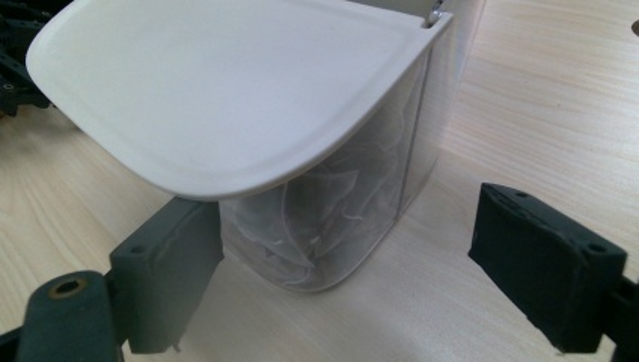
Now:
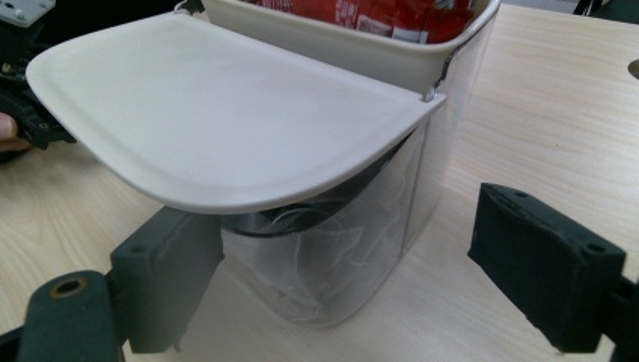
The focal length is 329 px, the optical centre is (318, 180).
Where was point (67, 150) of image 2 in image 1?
[38, 117]
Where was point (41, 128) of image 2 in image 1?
[5, 89]
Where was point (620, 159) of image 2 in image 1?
[623, 117]
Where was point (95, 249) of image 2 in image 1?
[71, 219]
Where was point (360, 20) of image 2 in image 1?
out of view
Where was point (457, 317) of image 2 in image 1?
[456, 278]
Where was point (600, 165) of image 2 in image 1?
[603, 124]
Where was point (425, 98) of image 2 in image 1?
[428, 21]
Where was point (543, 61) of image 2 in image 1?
[543, 22]
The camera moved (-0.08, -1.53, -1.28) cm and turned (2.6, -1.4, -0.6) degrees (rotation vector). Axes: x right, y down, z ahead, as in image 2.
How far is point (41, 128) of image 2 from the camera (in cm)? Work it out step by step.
In image 1: (5, 89)
Lens distortion: small
Without the rotation = (5, 89) rotated by (-2.6, 1.4, 0.6) degrees = (24, 104)
Parallax in y = 104 - 128 = -24 px
Pixels from centre = 104 - 180 = -76 px
Depth = (focal length * move down - pixels from centre * move ahead) / parallax = (329 * (-1.53) - (-76) * (-1.28)) / (-24) = (-503.37 - 97.28) / (-24) = -600.65 / (-24) = 25.0 cm
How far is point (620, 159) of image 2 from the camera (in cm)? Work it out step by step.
In image 1: (623, 117)
Lens distortion: small
Without the rotation = (623, 117) rotated by (-2.6, 1.4, 0.6) degrees = (636, 134)
Parallax in y = 134 - 159 = -25 px
Pixels from centre = 134 - 180 = -46 px
Depth = (focal length * move down - pixels from centre * move ahead) / parallax = (329 * (-1.53) - (-46) * (-1.28)) / (-25) = (-503.37 - 58.88) / (-25) = -562.25 / (-25) = 22.5 cm
